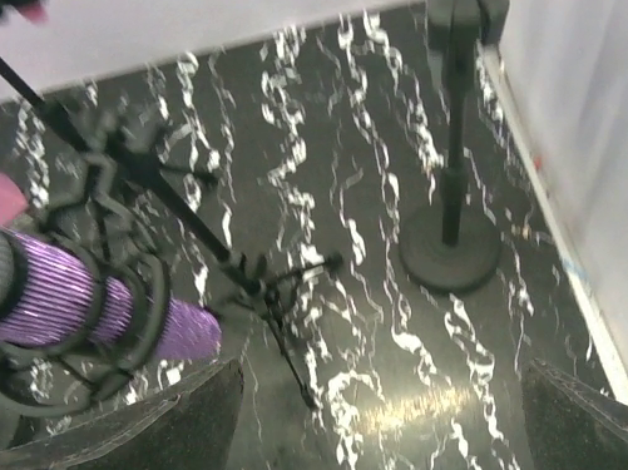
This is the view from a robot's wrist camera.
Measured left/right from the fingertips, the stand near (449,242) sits 68 millimetres right.
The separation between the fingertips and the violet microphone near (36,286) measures 130 millimetres.
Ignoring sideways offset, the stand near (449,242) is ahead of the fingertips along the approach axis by 296 millimetres.
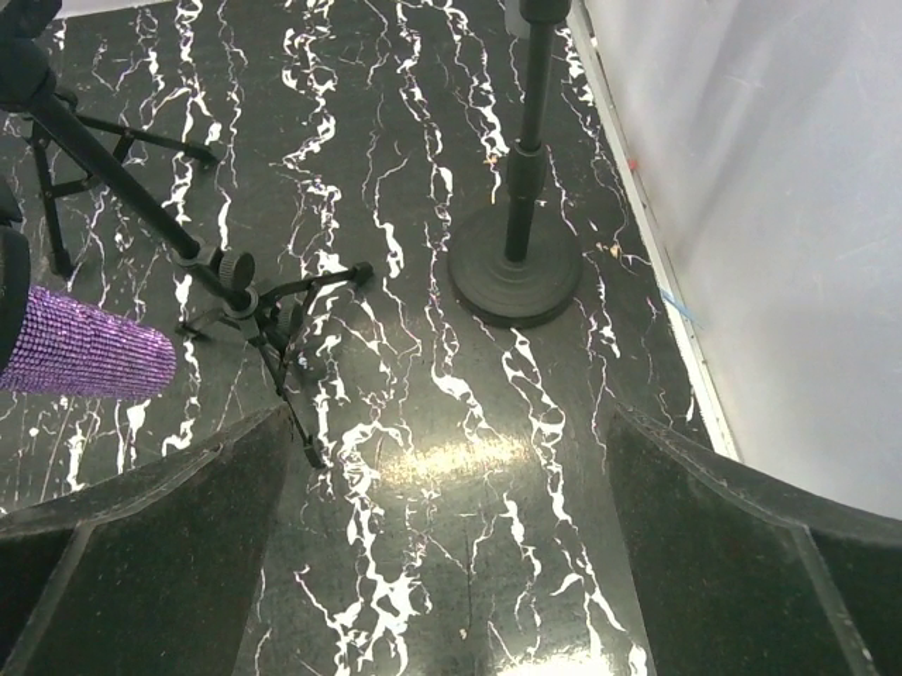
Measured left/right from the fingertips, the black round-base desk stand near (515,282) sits 50 millimetres right.
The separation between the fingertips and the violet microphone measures 143 millimetres.
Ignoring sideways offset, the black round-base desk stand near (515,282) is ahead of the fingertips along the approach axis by 234 millimetres.
